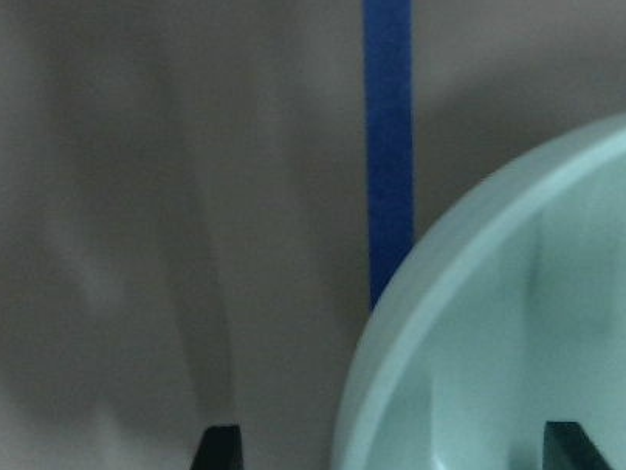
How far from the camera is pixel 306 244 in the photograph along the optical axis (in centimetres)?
15.3

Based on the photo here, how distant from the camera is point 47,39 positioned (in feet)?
0.44

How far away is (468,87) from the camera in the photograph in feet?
0.49

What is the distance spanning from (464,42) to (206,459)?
0.10 meters

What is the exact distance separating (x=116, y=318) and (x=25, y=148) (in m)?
0.04

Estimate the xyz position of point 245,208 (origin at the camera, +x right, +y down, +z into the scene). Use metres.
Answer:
(-0.014, -0.005, 0.148)

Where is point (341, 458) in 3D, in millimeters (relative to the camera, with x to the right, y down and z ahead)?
(5, 35, 116)

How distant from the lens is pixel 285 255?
0.15 metres

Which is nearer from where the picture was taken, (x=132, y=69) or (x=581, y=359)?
(x=132, y=69)

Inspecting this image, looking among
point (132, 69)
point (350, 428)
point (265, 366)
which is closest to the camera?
point (350, 428)

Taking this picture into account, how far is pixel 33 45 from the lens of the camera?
0.13m

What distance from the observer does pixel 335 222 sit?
15.2cm

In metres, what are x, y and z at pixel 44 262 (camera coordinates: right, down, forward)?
(-0.053, 0.005, 0.145)

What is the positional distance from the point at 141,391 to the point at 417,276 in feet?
0.21

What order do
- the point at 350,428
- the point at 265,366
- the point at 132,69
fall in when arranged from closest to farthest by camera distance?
the point at 350,428 < the point at 132,69 < the point at 265,366

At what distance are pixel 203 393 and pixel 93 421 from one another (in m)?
0.02

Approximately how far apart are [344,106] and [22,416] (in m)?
0.09

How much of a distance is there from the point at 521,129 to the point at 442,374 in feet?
0.18

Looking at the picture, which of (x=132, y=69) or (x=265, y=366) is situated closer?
(x=132, y=69)

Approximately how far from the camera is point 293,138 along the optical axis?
146 millimetres

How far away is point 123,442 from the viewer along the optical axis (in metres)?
0.16

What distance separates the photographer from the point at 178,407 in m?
0.16

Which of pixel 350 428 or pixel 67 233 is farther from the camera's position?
pixel 67 233
